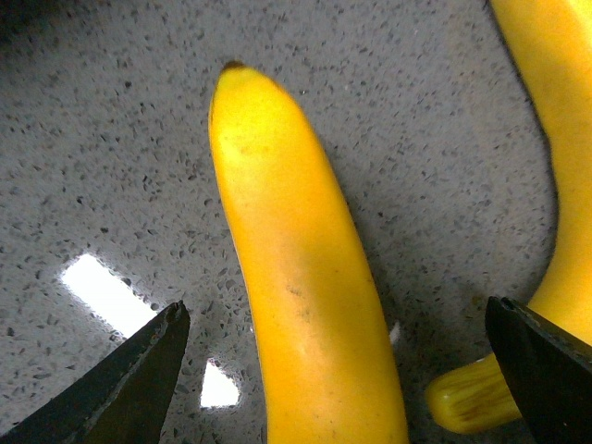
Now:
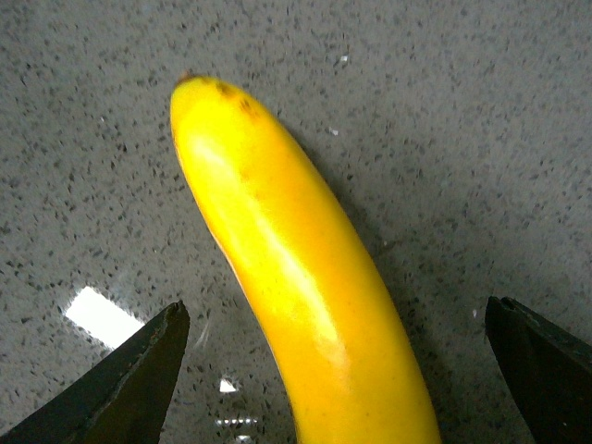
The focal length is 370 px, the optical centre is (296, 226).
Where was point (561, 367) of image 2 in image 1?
on the gripper
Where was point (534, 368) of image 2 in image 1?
on the gripper
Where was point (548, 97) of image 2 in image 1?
out of view
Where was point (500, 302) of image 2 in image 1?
on the gripper
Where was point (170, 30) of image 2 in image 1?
out of view
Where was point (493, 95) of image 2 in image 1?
out of view
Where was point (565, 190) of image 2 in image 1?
out of view
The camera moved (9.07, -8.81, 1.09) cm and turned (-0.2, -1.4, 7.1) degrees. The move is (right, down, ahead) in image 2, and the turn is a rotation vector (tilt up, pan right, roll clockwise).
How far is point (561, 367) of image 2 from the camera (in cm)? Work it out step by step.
Match in image 1: it moves with the camera, so can't triangulate
Depth by eye: about 7.5 cm
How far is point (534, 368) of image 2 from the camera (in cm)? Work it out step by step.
Match in image 1: it moves with the camera, so can't triangulate
Depth by eye: about 8.2 cm
